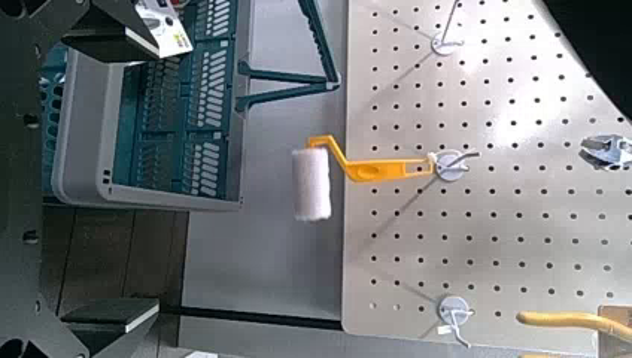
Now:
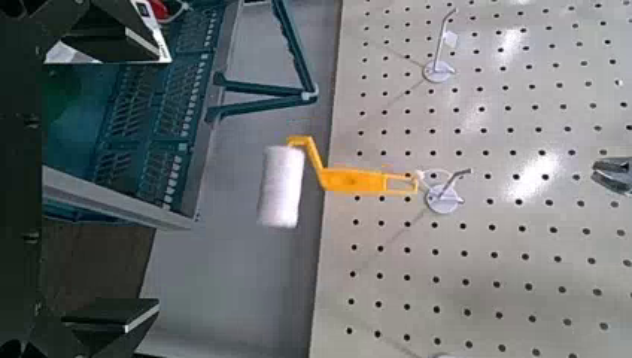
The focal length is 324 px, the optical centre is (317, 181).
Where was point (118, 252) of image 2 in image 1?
[164, 227]
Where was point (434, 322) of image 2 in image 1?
[443, 271]
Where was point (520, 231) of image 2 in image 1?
[516, 194]
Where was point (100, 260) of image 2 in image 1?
[152, 236]
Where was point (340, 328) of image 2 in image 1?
[366, 280]
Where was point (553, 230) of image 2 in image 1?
[544, 192]
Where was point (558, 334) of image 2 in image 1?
[541, 275]
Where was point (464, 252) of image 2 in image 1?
[468, 213]
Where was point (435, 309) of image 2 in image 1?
[444, 261]
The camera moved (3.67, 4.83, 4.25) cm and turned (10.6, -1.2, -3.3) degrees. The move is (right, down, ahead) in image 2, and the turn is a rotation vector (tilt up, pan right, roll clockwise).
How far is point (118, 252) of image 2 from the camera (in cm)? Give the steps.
Same point in image 1: (164, 227)
Lens distortion: small
Without the rotation = (164, 227) rotated by (-10.6, 1.2, 3.3) degrees = (162, 281)
Parallax in x = 162 - 118 = 44 px
Pixels from centre = 162 - 317 = -155 px
Depth = (focal length * move right - pixels from centre * move ahead) / parallax = (324 * 3.67 - (-155) * 4.25) / 44 = (1189.08 - (-658.75)) / 44 = 1847.83 / 44 = 42.0 cm
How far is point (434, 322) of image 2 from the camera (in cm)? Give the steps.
Same point in image 1: (443, 271)
Lens distortion: small
Without the rotation = (443, 271) rotated by (-10.6, 1.2, 3.3) degrees = (453, 349)
Parallax in y = 349 - 322 = 27 px
Pixels from centre = 349 - 181 = 168 px
Depth = (focal length * move down - pixels from centre * move ahead) / parallax = (324 * 4.83 - 168 * 4.25) / 27 = (1564.92 - 714) / 27 = 850.92 / 27 = 31.5 cm
